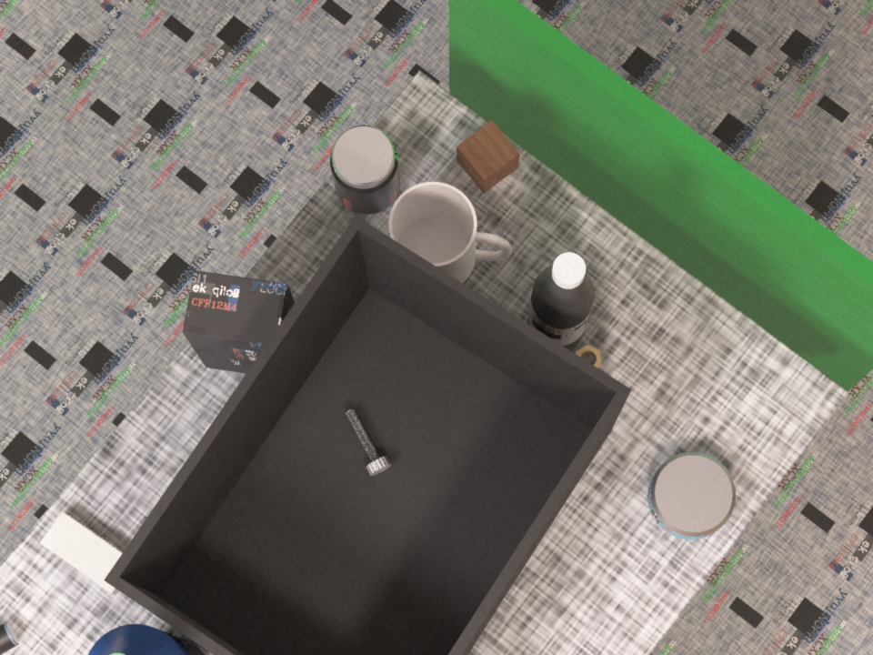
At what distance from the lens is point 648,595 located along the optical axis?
5.895ft

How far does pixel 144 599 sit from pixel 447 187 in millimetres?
503

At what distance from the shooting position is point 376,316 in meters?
1.862

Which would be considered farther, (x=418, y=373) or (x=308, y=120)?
(x=308, y=120)

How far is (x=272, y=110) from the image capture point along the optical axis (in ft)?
9.535

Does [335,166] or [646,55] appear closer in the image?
[335,166]

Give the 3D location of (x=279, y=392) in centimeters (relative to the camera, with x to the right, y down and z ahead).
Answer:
(-15.4, 6.4, 175.9)

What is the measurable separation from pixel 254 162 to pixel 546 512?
1.415 meters

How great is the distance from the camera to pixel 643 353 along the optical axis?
1853 millimetres

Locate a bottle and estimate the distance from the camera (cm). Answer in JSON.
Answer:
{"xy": [562, 300], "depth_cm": 168.6}

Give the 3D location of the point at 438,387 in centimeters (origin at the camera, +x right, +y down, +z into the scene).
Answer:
(0.2, 6.1, 184.4)

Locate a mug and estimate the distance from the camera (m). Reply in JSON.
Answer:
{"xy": [442, 228], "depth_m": 1.881}

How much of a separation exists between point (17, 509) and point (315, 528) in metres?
1.088

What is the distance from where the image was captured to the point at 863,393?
2791mm

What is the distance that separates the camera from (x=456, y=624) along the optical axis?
1789 millimetres

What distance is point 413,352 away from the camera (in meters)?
1.852

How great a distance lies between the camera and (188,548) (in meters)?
1.794

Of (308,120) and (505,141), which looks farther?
(308,120)

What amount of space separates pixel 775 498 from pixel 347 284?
120.6 centimetres
